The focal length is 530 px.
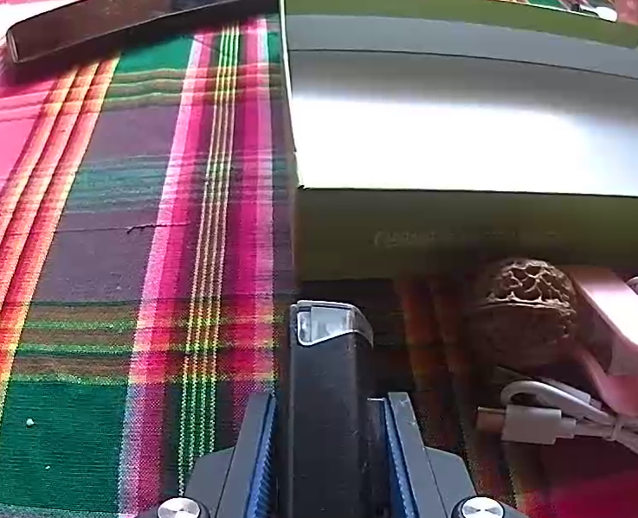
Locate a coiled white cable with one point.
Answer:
(576, 422)

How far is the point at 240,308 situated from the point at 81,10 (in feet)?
0.751

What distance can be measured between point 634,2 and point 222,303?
0.322 meters

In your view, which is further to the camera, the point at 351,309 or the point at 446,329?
the point at 446,329

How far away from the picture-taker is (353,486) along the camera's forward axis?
9.3 centimetres

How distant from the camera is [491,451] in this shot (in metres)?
0.123

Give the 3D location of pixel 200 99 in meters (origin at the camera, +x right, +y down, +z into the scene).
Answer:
(-0.051, -0.069, 0.219)

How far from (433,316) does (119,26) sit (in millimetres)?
217

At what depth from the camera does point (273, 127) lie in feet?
0.674

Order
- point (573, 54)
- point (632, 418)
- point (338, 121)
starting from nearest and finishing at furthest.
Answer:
point (632, 418) → point (338, 121) → point (573, 54)

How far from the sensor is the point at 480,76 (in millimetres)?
240

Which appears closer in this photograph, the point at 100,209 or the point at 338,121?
the point at 100,209

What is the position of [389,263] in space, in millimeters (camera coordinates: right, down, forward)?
(20, 1, 151)

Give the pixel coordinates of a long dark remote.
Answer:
(145, 10)

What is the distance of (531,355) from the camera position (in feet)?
0.397

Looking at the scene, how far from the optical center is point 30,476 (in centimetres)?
11.1

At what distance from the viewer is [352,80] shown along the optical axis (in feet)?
0.750

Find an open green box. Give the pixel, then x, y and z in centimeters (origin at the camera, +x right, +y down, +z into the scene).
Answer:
(544, 223), at (6.3, -1.0, 14.1)

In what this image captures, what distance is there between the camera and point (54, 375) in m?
0.131
